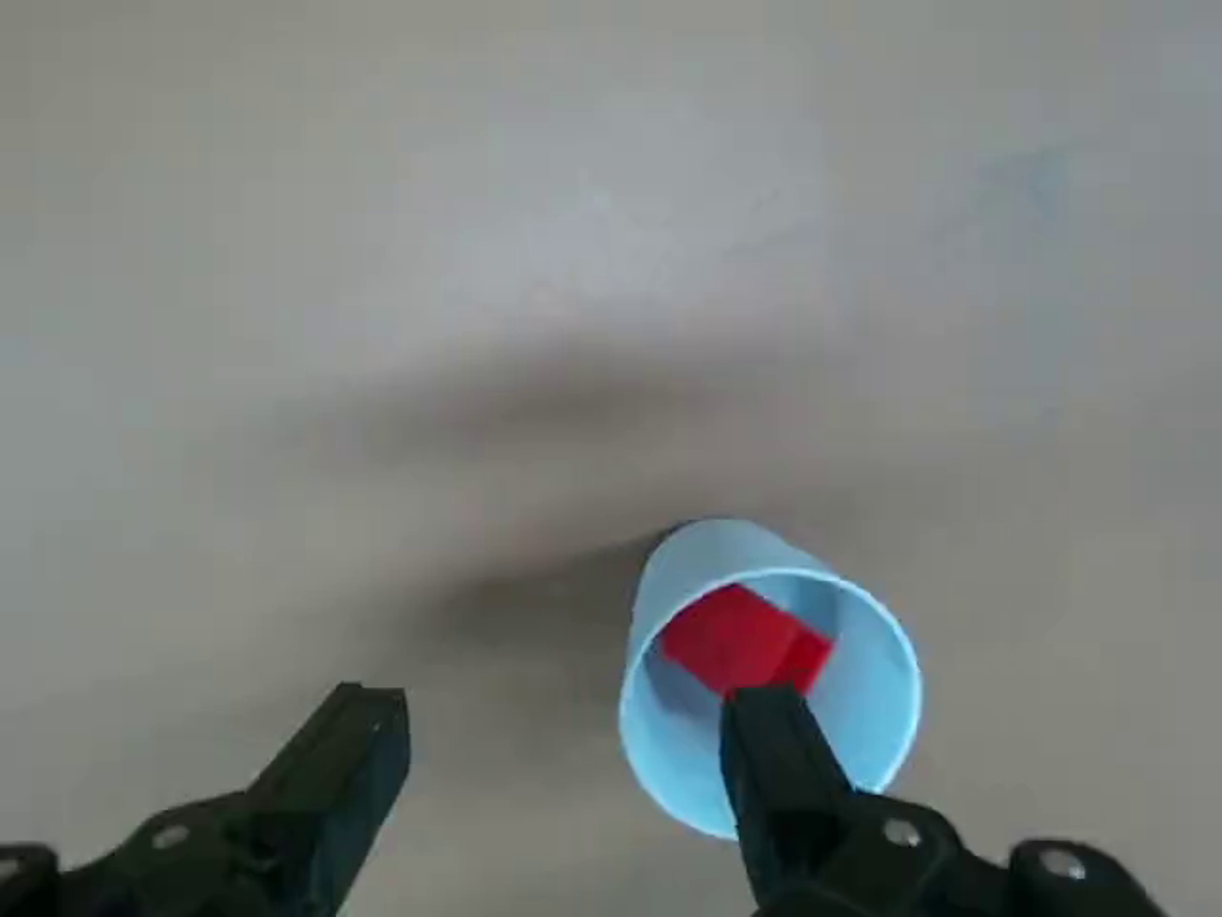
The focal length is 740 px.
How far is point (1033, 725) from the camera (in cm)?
28.4
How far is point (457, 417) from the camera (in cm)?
24.9
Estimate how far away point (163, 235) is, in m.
0.232
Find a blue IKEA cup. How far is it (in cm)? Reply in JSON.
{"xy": [869, 698], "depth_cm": 20.6}
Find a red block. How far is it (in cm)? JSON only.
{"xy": [743, 639], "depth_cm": 21.4}
